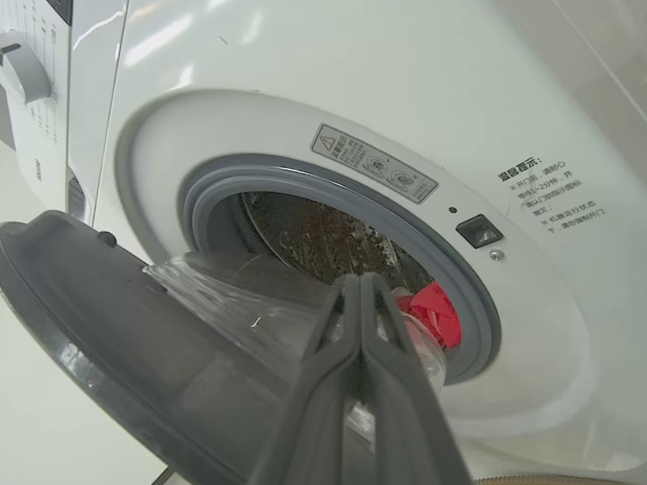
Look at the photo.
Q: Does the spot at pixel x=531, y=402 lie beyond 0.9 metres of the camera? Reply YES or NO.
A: NO
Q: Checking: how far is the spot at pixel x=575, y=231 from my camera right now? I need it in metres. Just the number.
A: 0.200
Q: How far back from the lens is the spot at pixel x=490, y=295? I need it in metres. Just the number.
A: 0.301
